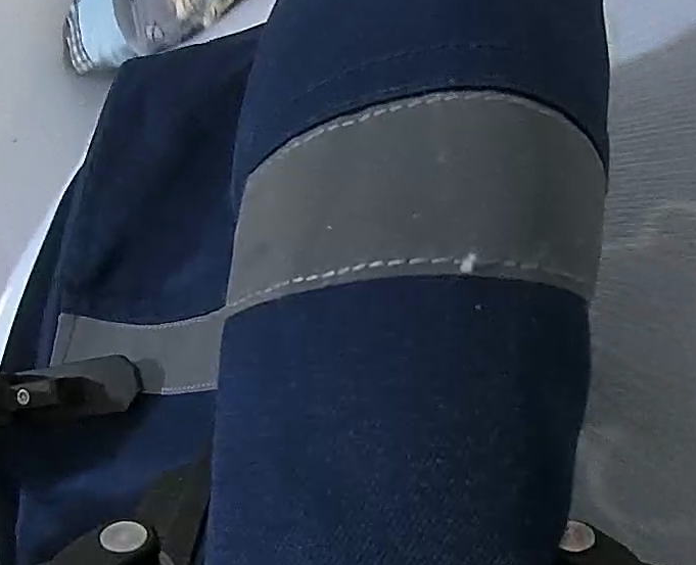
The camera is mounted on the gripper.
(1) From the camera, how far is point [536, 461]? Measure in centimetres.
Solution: 7.4
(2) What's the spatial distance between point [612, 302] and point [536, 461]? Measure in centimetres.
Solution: 15.7
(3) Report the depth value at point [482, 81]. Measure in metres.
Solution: 0.086
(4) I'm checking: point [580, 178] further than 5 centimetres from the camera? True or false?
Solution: True
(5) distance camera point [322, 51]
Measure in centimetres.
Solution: 9.7
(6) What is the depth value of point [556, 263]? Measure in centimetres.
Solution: 8.2
